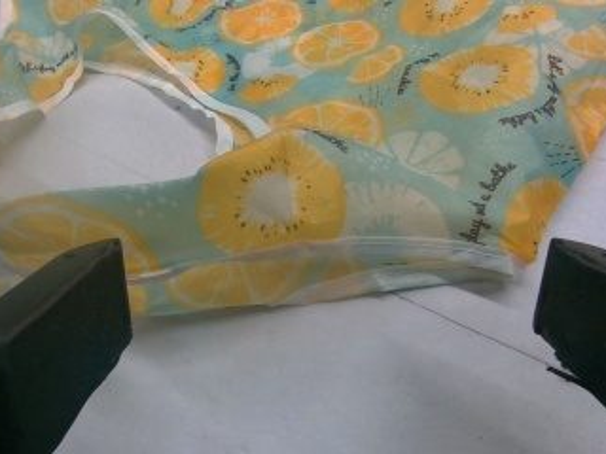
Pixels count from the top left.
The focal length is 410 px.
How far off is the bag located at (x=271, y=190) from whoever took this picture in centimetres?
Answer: 12.1 centimetres
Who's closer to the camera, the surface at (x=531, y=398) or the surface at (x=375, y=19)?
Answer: the surface at (x=531, y=398)
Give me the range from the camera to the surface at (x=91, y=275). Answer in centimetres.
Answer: 7.3 centimetres
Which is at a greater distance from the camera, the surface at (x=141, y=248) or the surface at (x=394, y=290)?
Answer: the surface at (x=394, y=290)
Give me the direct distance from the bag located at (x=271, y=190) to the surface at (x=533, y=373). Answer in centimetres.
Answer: 9.8 centimetres
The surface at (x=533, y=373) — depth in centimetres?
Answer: 12.8 centimetres
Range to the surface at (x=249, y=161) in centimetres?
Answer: 11.7 centimetres
